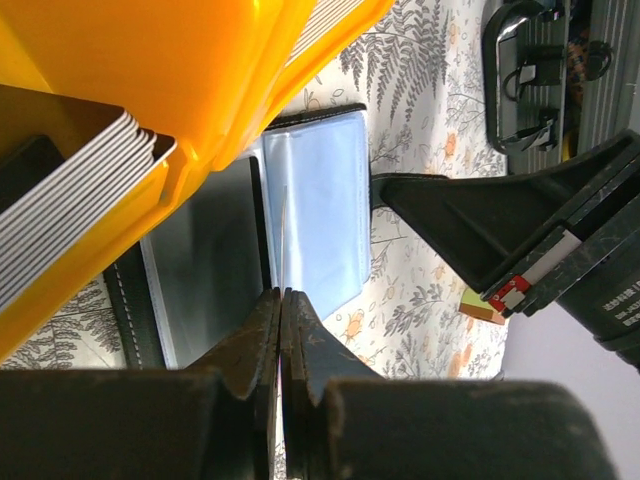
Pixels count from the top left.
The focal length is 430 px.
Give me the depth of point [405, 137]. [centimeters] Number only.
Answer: 28.5
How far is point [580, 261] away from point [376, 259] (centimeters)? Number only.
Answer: 11.4
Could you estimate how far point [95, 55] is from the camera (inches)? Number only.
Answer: 3.4
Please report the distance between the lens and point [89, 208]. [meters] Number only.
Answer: 0.070
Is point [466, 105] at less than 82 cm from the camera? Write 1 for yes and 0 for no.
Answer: 1
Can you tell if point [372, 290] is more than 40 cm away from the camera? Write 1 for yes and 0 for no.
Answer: 0
